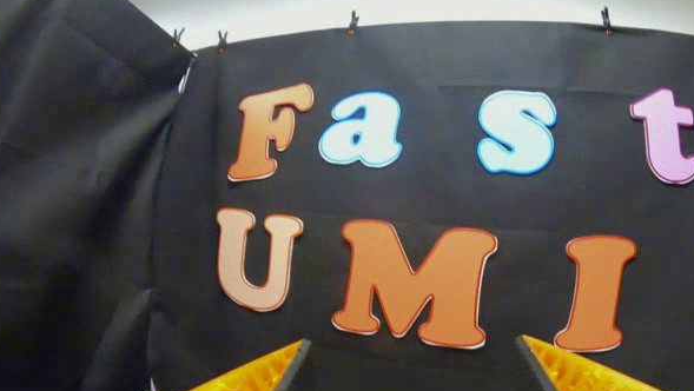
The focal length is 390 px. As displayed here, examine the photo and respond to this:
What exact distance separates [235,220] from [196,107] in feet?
1.628

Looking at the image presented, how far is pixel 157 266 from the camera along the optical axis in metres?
1.077

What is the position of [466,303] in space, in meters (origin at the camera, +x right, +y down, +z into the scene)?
(0.239, 0.258, 0.742)

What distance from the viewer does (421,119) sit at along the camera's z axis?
909mm

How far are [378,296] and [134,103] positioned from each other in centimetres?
102.1

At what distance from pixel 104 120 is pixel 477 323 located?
1182mm

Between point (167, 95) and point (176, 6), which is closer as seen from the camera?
point (167, 95)

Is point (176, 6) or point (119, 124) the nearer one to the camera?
point (119, 124)

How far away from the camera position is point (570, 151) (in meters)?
0.751

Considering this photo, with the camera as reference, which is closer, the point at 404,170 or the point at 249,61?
the point at 404,170

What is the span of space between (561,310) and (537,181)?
32.2 cm

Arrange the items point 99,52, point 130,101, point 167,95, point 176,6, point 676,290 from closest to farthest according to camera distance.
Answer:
point 676,290 → point 99,52 → point 130,101 → point 167,95 → point 176,6

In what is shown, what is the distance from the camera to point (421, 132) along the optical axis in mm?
898

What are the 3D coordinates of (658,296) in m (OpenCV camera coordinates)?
(0.634, 0.253, 0.585)

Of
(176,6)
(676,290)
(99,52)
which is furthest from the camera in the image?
(176,6)

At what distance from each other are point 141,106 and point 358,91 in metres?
0.744

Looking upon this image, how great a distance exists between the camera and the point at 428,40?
0.983 metres

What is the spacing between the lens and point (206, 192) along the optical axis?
1084mm

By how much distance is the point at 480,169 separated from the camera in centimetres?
81.7

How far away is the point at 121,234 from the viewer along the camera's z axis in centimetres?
102.7

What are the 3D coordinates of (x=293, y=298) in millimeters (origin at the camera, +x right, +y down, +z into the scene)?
(-132, 279, 886)

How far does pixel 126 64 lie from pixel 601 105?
139.3 cm

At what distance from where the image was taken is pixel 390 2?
186.7 cm
